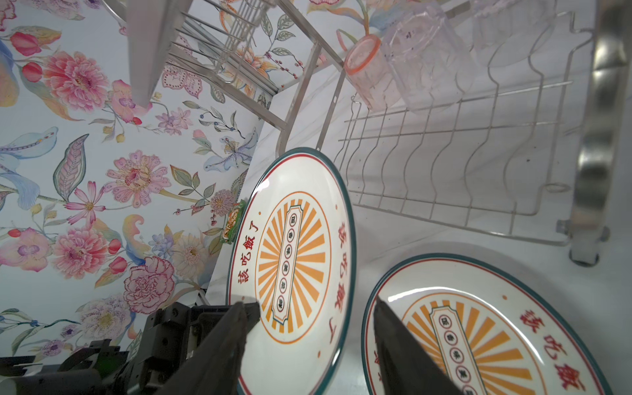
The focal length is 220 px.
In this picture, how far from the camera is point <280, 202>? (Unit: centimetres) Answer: 23.3 cm
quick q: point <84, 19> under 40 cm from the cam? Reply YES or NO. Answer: NO
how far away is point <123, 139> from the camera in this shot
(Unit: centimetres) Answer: 62.2 cm
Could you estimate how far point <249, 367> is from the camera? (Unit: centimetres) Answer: 19.0 cm
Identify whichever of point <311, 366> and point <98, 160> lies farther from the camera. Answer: point <98, 160>
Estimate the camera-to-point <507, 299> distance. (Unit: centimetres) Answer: 20.8 cm
